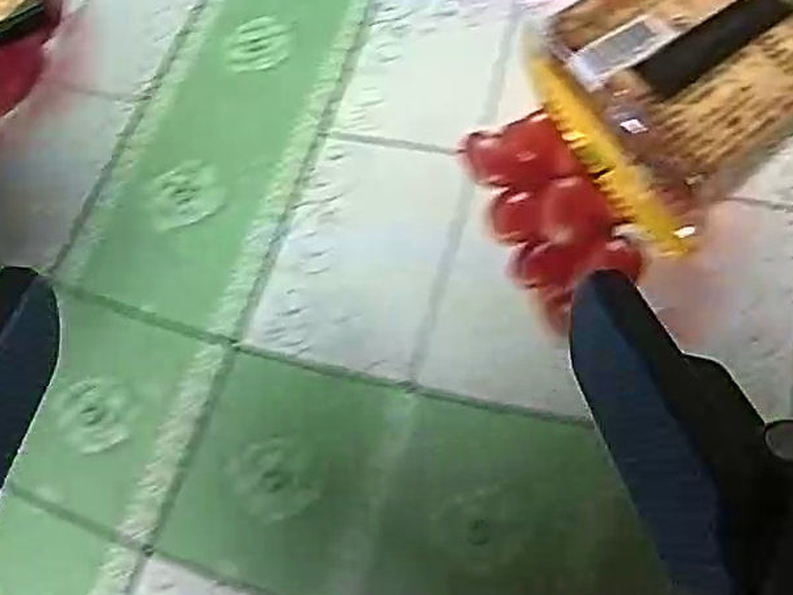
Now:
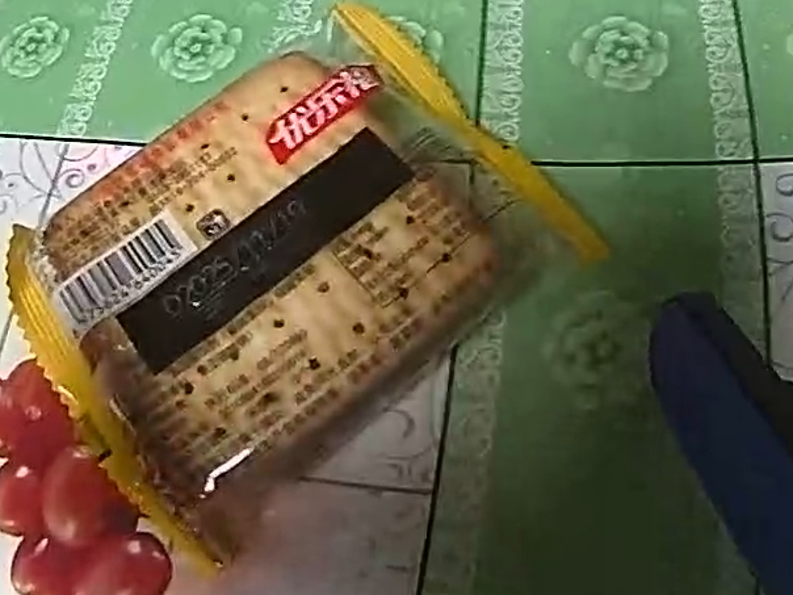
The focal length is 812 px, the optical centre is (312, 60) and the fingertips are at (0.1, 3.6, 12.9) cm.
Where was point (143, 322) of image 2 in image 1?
[649, 72]
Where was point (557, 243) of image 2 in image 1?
out of view
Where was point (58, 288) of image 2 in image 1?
[574, 55]
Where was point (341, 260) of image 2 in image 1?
[762, 49]
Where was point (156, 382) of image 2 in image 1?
[661, 109]
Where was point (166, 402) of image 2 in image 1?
[670, 120]
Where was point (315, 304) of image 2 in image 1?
[753, 71]
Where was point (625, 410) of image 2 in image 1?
out of view
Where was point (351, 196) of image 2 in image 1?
[760, 18]
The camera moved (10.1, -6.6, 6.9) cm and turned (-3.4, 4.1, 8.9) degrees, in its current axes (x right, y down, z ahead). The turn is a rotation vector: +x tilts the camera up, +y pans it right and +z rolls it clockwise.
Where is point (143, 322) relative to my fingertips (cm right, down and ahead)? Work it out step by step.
Match in image 1: (649, 72)
Lens distortion: too large to triangulate
Depth by eye ≈ 13.4 cm
Right of the camera ≈ -2.9 cm
Down from the camera ≈ 4.6 cm
Offset = (right, down, depth) − fingertips = (-2.9, 4.6, 13.4) − (0.1, 3.6, 12.9) = (-3.0, 1.0, 0.5) cm
Between the fingers? maybe
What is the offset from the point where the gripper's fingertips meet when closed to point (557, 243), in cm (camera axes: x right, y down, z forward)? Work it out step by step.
Match in image 1: out of view, so can't triangulate
Depth by eye ≈ 14.7 cm
Right of the camera ≈ 4.7 cm
Down from the camera ≈ 3.5 cm
Offset = (right, down, depth) − fingertips = (4.7, 3.5, 14.7) − (0.1, 3.6, 12.9) = (4.6, -0.1, 1.8) cm
Between the fingers? no
